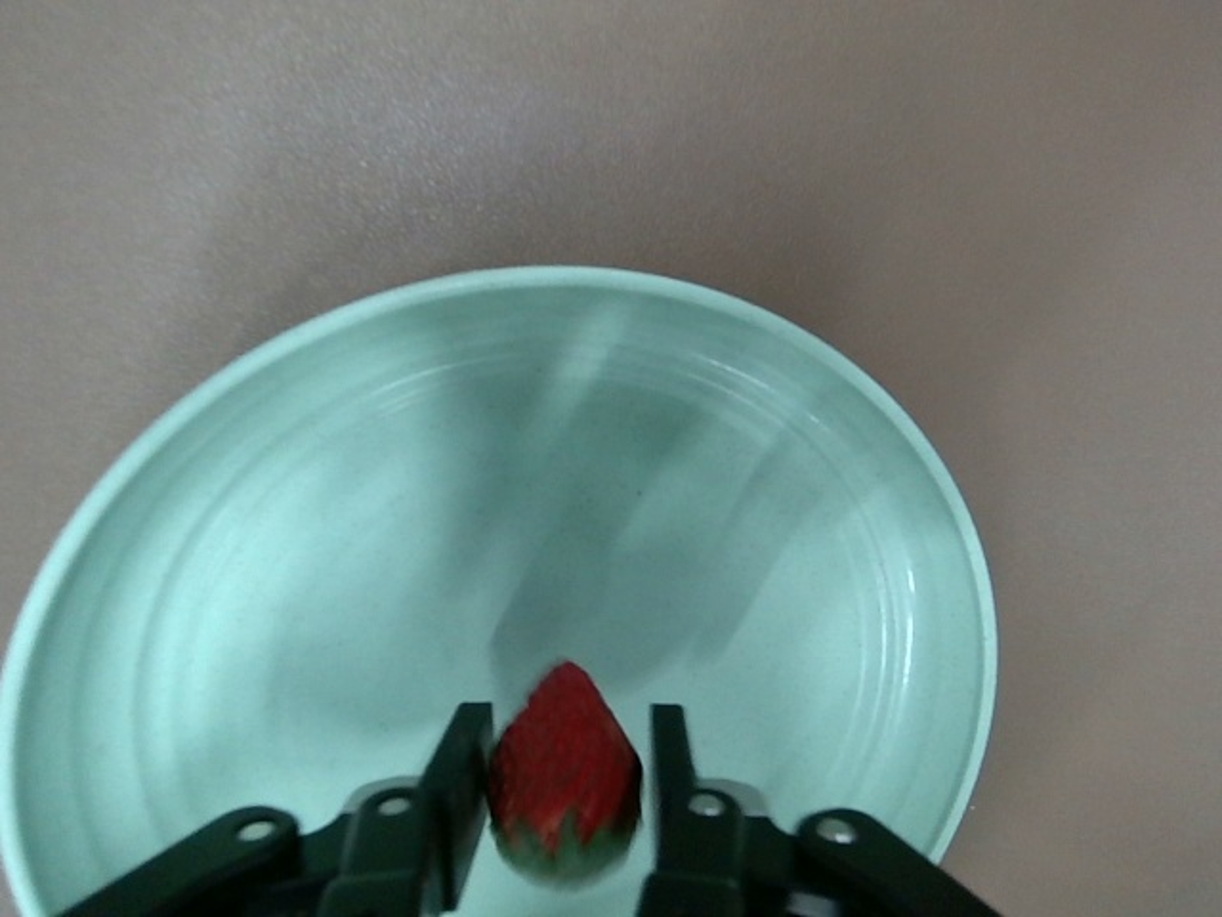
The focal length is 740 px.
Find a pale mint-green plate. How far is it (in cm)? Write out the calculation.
Location: (575, 440)
Edges: (31, 592), (990, 592)
Apparent size = 990 - 31 = 959 px
Real size ~ 18.3 cm
Distance = focal length * real size / apparent size = 740 * 18.3 / 959 = 14.1 cm
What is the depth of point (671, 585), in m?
0.168
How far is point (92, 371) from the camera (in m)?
0.138
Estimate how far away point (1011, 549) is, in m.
0.193
